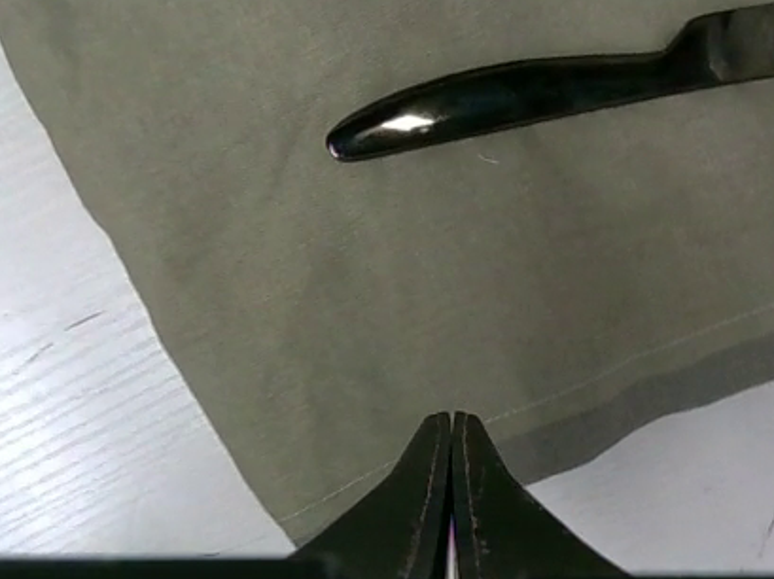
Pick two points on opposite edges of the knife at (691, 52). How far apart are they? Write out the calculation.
Physical span ≈ 1.7 cm
Endpoints: (686, 25), (698, 89)
Span in pixels = √((698 - 686)² + (89 - 25)²) = 65 px
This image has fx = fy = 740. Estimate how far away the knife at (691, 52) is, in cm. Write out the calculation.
Distance from the camera = focal length × physical span / span in pixels = 740 × 1.7 / 65 = 19.4 cm
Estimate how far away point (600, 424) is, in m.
0.215
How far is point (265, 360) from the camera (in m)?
0.215
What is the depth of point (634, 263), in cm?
20.7
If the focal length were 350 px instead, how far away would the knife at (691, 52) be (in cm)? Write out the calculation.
Distance from the camera = focal length × physical span / span in pixels = 350 × 1.7 / 65 = 9.2 cm
